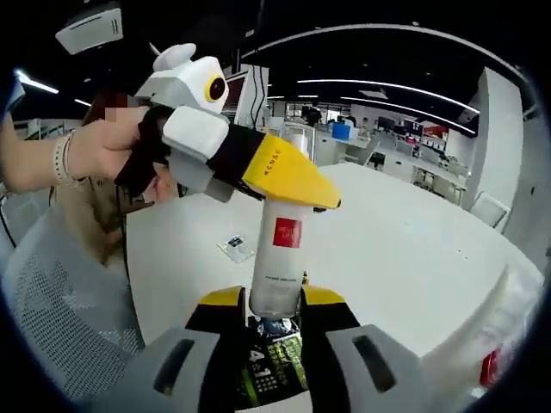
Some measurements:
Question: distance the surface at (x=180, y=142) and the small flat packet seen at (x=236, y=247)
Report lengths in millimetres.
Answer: approx. 259 millimetres

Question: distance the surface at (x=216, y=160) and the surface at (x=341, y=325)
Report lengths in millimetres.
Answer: approx. 95 millimetres

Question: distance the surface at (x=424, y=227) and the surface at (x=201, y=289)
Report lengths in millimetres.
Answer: approx. 570 millimetres

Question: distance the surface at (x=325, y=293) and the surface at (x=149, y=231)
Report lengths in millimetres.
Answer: approx. 377 millimetres

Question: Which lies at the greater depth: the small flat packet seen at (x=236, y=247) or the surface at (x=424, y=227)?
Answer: the surface at (x=424, y=227)

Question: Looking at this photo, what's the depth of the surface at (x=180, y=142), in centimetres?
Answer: approx. 7.4 centimetres

